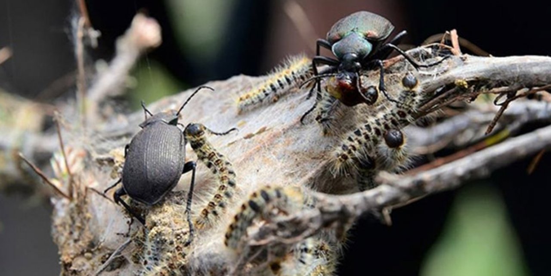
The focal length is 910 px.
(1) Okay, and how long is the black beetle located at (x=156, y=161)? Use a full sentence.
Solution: The length of the black beetle located at (x=156, y=161) is about 3.3 centimeters.
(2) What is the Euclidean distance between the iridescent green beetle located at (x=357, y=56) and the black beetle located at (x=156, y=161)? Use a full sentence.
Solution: The segment joining the iridescent green beetle located at (x=357, y=56) and the black beetle located at (x=156, y=161) has a length of 5.0 centimeters.
